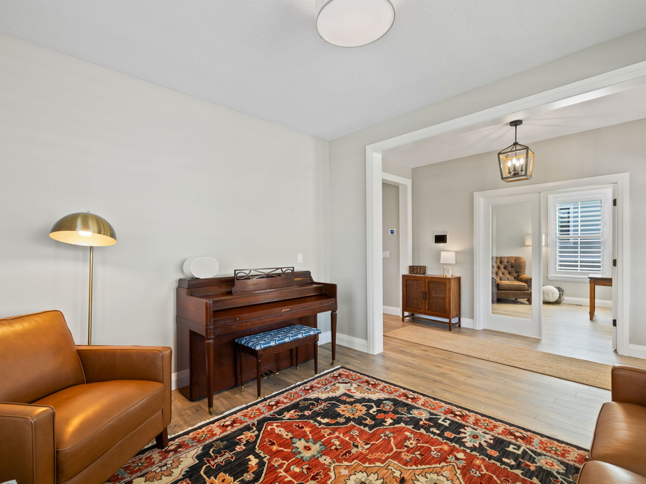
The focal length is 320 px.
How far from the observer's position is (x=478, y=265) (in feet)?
15.9

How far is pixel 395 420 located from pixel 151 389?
1637 millimetres

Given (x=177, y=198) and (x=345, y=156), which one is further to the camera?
(x=345, y=156)

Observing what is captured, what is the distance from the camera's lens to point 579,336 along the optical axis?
4.29m

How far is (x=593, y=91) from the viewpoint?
2316 mm

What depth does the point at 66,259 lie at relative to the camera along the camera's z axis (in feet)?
7.93

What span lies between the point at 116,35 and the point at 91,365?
2230 mm

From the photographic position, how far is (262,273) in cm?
328

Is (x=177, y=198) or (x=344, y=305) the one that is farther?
(x=344, y=305)

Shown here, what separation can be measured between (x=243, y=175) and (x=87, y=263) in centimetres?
163

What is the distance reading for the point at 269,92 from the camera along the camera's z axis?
3.02m

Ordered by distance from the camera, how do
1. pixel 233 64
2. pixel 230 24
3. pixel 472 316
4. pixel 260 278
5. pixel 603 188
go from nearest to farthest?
pixel 230 24 < pixel 233 64 < pixel 260 278 < pixel 603 188 < pixel 472 316

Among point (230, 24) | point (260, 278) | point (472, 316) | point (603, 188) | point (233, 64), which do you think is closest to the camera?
point (230, 24)

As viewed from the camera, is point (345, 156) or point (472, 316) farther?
point (472, 316)

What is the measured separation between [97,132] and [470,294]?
5.06 m

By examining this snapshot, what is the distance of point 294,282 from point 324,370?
0.96 metres

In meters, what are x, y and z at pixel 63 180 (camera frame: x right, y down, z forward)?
(-1.95, -0.46, 2.40)

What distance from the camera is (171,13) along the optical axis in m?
2.02

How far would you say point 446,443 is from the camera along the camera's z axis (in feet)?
6.59

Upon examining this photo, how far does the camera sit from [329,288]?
3507mm

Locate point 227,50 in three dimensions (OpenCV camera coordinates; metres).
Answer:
(-0.72, -1.44, 2.40)

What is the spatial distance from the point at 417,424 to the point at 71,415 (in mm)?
2033

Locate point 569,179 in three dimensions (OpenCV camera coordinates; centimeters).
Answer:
(315, -80, 403)
